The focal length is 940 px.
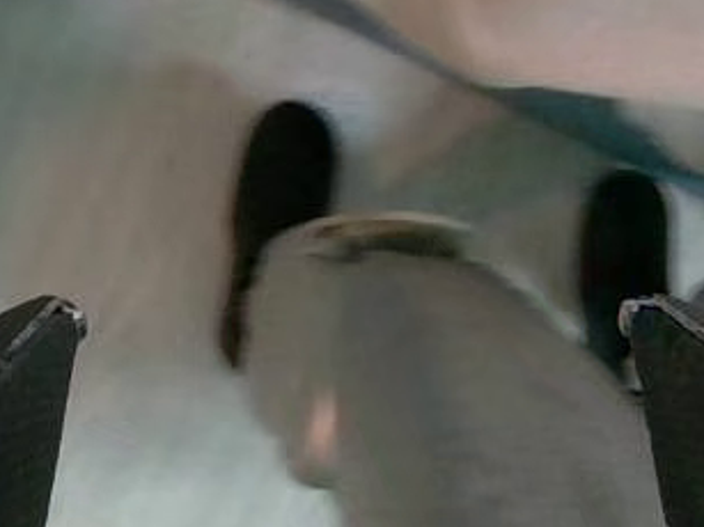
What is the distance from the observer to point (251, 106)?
1.899ft

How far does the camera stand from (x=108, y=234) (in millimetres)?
574

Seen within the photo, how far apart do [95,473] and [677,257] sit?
41.5cm

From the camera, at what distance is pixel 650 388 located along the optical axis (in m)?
0.112

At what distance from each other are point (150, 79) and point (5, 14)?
0.094 m

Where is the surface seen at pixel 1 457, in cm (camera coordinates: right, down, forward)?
(-3.2, 1.8, 8.3)

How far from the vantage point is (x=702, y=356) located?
0.325ft

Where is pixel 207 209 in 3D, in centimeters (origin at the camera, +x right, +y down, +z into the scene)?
(-9.1, -3.4, 58.4)

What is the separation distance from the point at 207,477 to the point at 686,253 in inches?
14.19

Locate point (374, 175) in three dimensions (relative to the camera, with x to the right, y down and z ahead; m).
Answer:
(0.014, -0.057, 0.598)

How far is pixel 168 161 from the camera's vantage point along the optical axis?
22.62 inches

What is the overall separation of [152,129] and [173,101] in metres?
0.021

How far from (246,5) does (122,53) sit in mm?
82

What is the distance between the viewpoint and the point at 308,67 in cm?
58.0

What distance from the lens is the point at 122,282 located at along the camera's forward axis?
57.9 cm

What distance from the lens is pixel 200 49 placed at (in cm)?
56.8

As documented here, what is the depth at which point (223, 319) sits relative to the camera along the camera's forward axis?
23.64 inches
